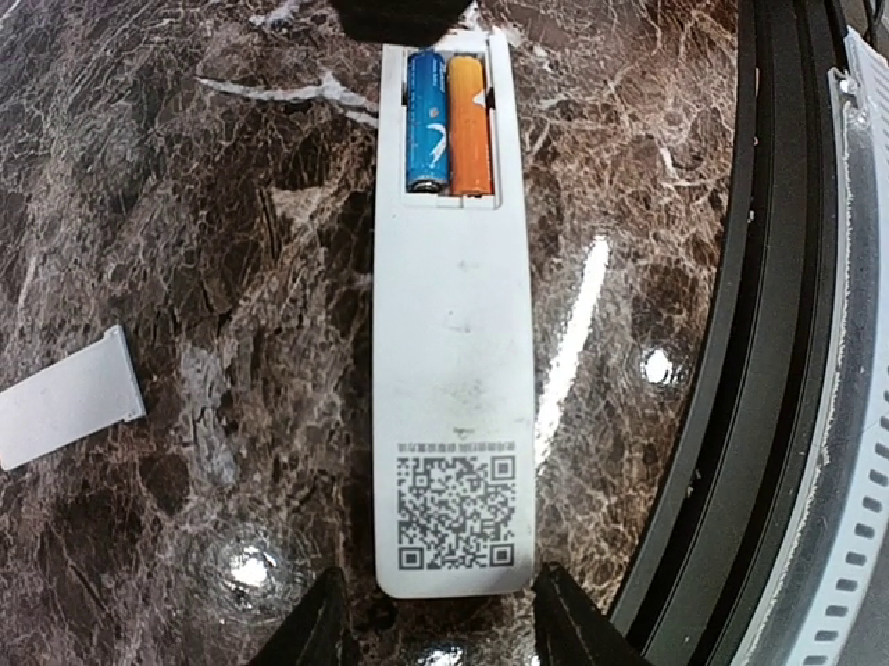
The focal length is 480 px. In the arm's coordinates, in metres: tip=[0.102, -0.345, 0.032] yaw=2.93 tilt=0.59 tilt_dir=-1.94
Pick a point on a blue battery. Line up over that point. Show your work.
Blue battery: at (427, 90)
Going straight down, the gripper lands at: (443, 585)
Error right in the image: about -0.002 m
Error up in the image: about 0.119 m
Image right, in the arm's axes = (cos(yaw), sin(yaw)) = (cos(2.93), sin(2.93)) = (-0.978, 0.210)
Image up, in the arm's axes = (-sin(yaw), cos(yaw)) = (-0.210, -0.978)
Move = error right * image right + error up * image up = -0.002 * (-0.978, 0.210) + 0.119 * (-0.210, -0.978) = (-0.023, -0.117) m
Goal = tip + move = (0.102, -0.345) + (-0.023, -0.117) = (0.079, -0.462) m
Distance to move = sqrt((-0.023)^2 + (-0.117)^2) = 0.119 m
Lined up before moving (within 0.02 m)? 0.119 >= 0.02, so no
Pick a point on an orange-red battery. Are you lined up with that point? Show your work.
Orange-red battery: at (470, 144)
Going straight down, the gripper lands at: (443, 585)
Error right in the image: about 0.009 m
Error up in the image: about 0.103 m
Image right, in the arm's axes = (cos(yaw), sin(yaw)) = (cos(2.93), sin(2.93)) = (-0.978, 0.210)
Image up, in the arm's axes = (-sin(yaw), cos(yaw)) = (-0.210, -0.978)
Move = error right * image right + error up * image up = 0.009 * (-0.978, 0.210) + 0.103 * (-0.210, -0.978) = (-0.030, -0.099) m
Goal = tip + move = (0.102, -0.345) + (-0.030, -0.099) = (0.072, -0.444) m
Distance to move = sqrt((-0.030)^2 + (-0.099)^2) = 0.103 m
Lined up (within 0.02 m)? 0.103 >= 0.02, so no
